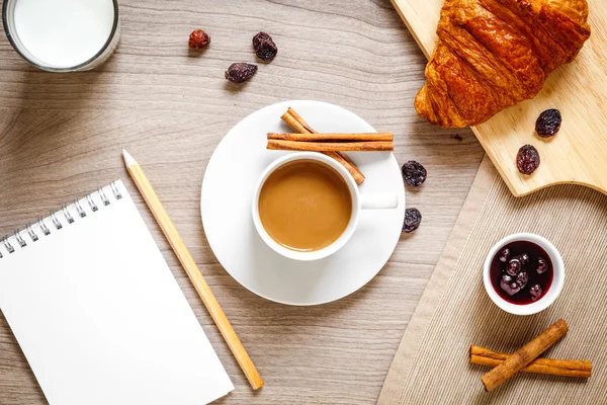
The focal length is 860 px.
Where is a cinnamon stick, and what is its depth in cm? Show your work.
Location: (330, 146)
Edge pixels: (268, 145), (393, 147)
Span in the image = √((393 − 268)² + (147 − 145)²) = 125 px
True span ≈ 7.8 cm
Depth = focal length × true span / span in the image = 860 × 7.8 / 125 = 53.7 cm
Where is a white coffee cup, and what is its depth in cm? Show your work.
Location: (354, 217)
Edge pixels: (253, 214), (398, 198)
Span in the image = √((398 − 253)² + (214 − 198)²) = 146 px
True span ≈ 8.9 cm
Depth = focal length × true span / span in the image = 860 × 8.9 / 146 = 52.4 cm
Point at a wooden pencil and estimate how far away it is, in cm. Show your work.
Location: (193, 270)
Edge pixels: (122, 149), (258, 388)
Span in the image = √((258 − 122)² + (388 − 149)²) = 275 px
True span ≈ 18.1 cm
Depth = focal length × true span / span in the image = 860 × 18.1 / 275 = 56.6 cm
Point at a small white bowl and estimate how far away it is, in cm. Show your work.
Location: (547, 294)
Edge pixels: (501, 308), (550, 243)
Span in the image = √((550 − 501)² + (308 − 243)²) = 81 px
True span ≈ 5.2 cm
Depth = focal length × true span / span in the image = 860 × 5.2 / 81 = 55.2 cm
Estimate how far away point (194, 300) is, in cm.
57.2
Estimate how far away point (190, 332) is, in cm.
56.6
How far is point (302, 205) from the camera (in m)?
0.544
